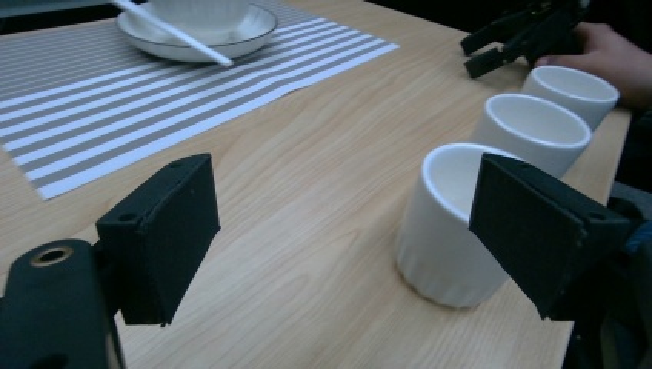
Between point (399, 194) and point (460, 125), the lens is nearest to point (399, 194).
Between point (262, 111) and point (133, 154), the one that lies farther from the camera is point (262, 111).
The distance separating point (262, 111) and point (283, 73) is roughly 0.087 m.
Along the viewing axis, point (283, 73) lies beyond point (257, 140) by 0.099 m.
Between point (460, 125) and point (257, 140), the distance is 0.201 m.
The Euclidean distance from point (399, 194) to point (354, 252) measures 0.067 m.
